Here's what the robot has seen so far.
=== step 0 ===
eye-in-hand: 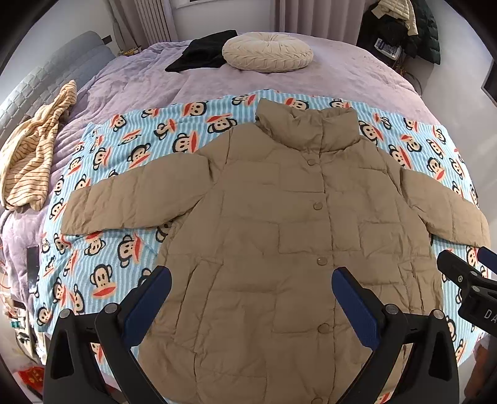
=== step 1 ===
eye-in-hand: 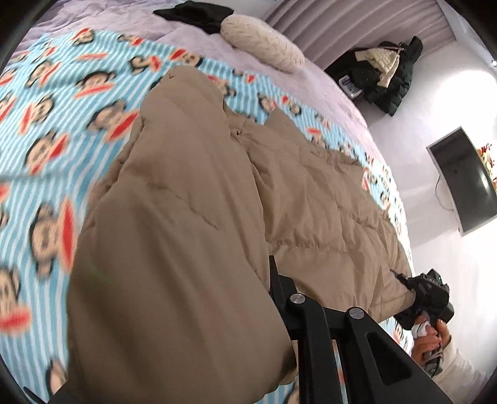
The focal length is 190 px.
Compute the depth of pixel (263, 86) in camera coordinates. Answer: 39.2 centimetres
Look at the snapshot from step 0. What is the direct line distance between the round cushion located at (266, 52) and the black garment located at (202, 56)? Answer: 35.0 centimetres
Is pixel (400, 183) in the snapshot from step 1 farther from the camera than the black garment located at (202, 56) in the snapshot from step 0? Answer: Yep
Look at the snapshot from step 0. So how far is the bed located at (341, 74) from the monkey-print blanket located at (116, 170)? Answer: 87.1 centimetres
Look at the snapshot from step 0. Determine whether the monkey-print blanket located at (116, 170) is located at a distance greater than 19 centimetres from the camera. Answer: Yep
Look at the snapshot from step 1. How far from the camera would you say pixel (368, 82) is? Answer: 116.6 centimetres
